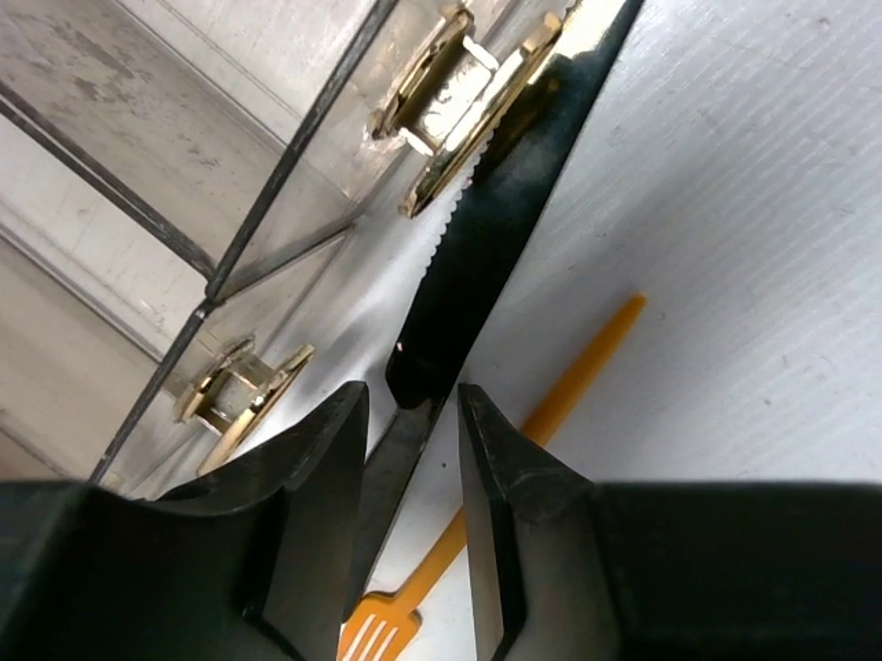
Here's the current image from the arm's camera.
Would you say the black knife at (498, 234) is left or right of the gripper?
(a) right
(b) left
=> a
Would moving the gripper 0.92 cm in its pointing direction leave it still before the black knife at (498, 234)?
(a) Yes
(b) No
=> a
